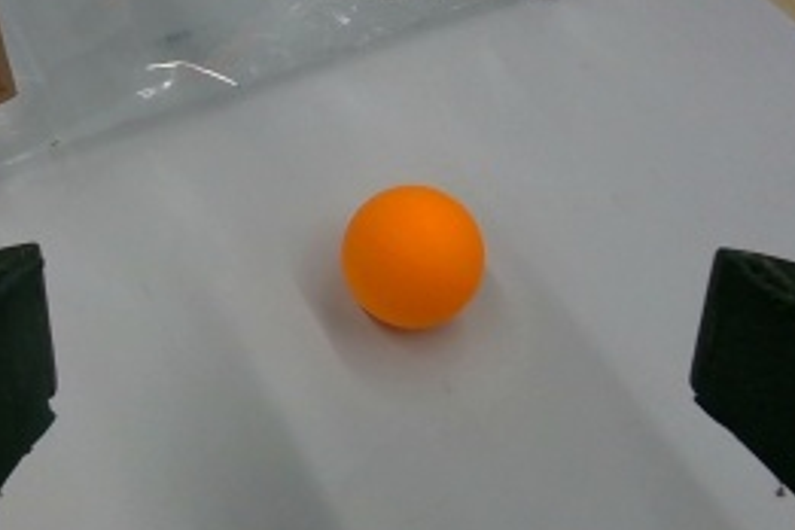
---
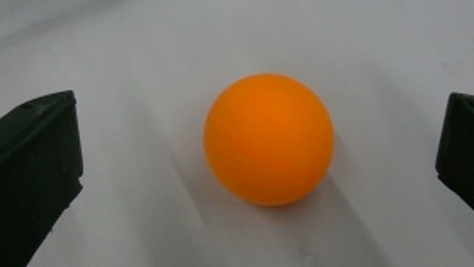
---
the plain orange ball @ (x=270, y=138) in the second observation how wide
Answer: 38 millimetres
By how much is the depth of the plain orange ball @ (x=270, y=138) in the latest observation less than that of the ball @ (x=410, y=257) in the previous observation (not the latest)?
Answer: 73 millimetres
